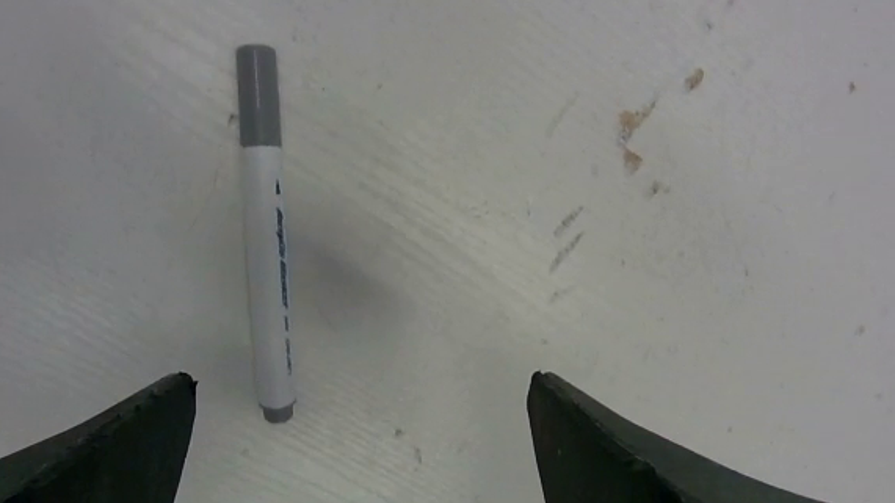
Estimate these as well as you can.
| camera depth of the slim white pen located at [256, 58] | 7.5 in |
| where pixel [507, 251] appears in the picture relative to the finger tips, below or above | Above |
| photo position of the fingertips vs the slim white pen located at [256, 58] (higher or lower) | Lower |
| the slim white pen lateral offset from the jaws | Left by 1.5 in |
